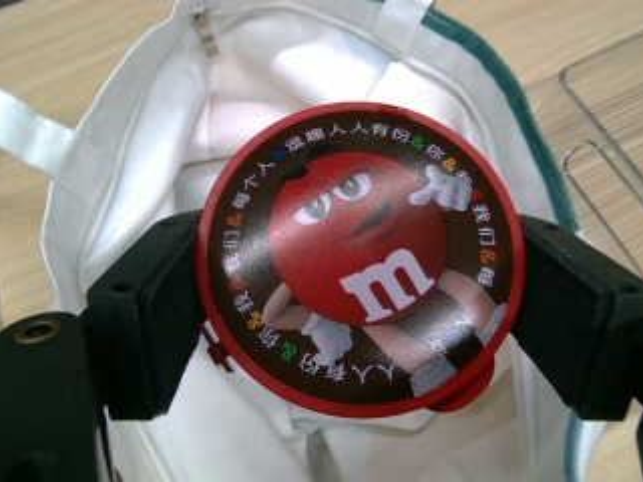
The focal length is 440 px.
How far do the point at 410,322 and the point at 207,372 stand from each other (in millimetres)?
139

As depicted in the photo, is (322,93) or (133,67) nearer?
(133,67)

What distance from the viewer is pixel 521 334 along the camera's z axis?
0.093 meters

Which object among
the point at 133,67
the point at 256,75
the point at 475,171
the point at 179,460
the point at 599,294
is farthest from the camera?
the point at 256,75

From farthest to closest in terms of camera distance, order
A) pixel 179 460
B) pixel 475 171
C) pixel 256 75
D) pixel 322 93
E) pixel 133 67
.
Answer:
1. pixel 256 75
2. pixel 322 93
3. pixel 133 67
4. pixel 179 460
5. pixel 475 171

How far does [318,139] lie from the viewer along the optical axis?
0.301ft

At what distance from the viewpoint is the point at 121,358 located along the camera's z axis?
2.78 inches

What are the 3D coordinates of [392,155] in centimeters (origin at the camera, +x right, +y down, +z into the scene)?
(1.5, -1.8, 9.1)

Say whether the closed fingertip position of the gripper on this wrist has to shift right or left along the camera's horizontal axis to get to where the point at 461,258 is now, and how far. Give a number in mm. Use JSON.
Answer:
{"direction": "right", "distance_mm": 17}

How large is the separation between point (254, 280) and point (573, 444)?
0.125 meters

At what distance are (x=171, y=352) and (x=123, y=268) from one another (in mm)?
17

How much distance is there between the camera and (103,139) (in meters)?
0.212

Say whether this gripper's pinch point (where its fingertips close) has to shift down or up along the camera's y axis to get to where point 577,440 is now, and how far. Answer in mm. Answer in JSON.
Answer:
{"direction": "down", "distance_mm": 58}

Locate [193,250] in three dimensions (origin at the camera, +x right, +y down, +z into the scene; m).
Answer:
(-0.026, 0.002, 0.088)

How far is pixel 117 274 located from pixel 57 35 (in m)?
0.359

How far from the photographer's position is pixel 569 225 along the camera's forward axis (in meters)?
0.175

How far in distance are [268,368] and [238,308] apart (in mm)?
13

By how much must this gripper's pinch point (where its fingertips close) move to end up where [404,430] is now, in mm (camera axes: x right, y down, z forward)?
(32, 90, 109)

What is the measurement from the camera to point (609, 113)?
299 millimetres

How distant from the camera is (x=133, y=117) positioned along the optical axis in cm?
23.0

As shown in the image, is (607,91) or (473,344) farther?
(607,91)

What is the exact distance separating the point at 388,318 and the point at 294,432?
138mm

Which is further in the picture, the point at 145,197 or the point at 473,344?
the point at 145,197

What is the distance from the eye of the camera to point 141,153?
234 mm

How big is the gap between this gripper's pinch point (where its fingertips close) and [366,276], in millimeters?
30

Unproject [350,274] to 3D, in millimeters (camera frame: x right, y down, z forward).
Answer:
(6, 6, 84)

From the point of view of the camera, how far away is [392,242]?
8.6cm
